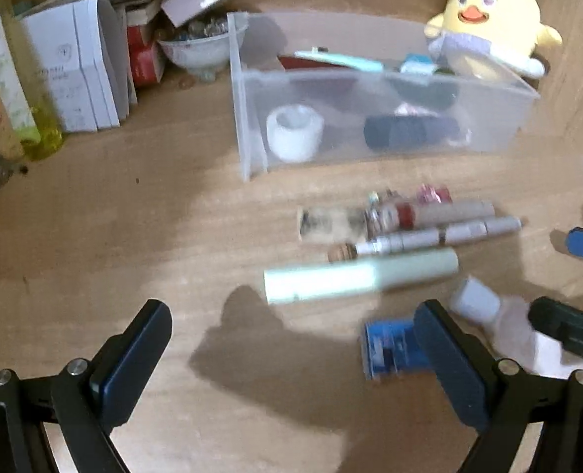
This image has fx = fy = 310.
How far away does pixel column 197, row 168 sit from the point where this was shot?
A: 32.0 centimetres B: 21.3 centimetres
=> B
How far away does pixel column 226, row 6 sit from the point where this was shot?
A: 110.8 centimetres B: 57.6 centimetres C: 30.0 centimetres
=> C
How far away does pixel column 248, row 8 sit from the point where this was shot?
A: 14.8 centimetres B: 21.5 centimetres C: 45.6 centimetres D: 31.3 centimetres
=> D
